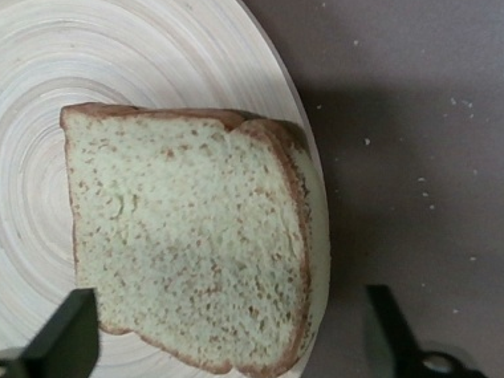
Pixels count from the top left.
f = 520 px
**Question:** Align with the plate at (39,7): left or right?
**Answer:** Left.

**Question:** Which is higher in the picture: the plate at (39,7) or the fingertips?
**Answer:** The plate at (39,7).

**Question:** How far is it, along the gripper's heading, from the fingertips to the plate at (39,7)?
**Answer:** Roughly 11.4cm.

